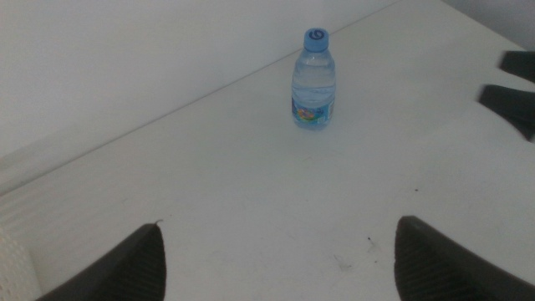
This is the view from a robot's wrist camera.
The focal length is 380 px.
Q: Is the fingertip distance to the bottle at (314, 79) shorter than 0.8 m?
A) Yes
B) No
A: A
